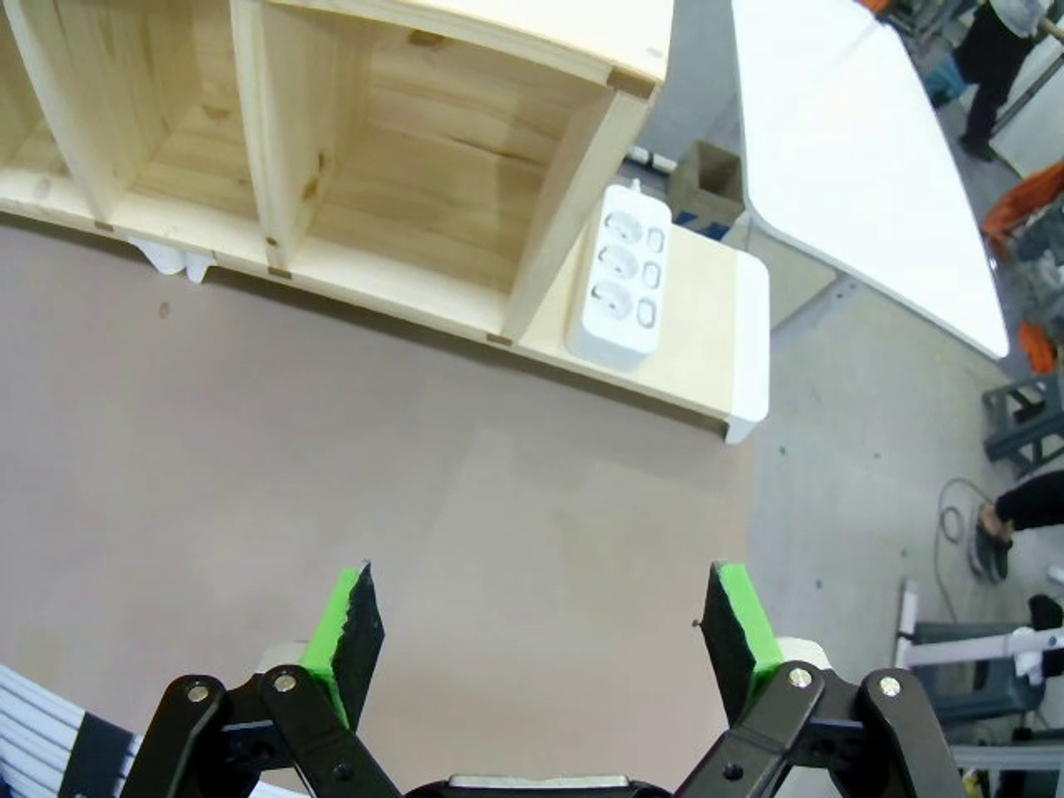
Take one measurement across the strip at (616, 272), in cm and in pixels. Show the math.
Actual size ≈ 6.7 cm
Endpoints: (589, 266), (662, 284)
Apparent size = √((662 - 589)² + (284 - 266)²) = 75 px
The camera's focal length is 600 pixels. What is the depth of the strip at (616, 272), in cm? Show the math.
Depth = focal length × actual size / apparent size = 600 × 6.7 / 75 = 53.6 cm
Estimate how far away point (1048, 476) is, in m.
1.594
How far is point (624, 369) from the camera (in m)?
0.518
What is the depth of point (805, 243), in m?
0.760
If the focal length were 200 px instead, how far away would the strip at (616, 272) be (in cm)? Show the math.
Depth = focal length × actual size / apparent size = 200 × 6.7 / 75 = 17.9 cm
